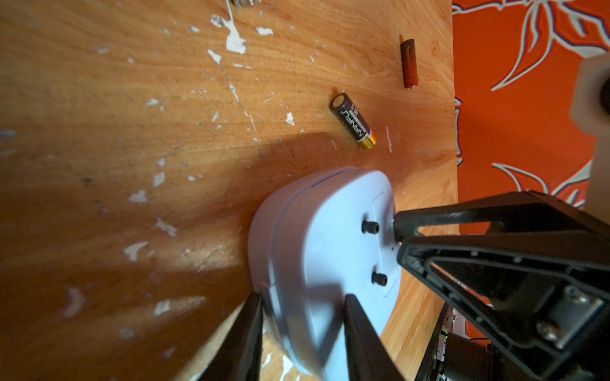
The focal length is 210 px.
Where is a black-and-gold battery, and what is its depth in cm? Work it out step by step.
Position in the image: (353, 121)
Edge pixels: (334, 96), (372, 147)
Size in the image = √((372 − 334)² + (147 − 96)²) = 64 px
Actual size ≈ 5.0 cm
Distance = focal length × actual size ÷ size in the image = 210 × 5.0 ÷ 64 = 16.4 cm
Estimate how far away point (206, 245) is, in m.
0.089
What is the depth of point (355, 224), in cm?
10.2
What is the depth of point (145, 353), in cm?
7.4
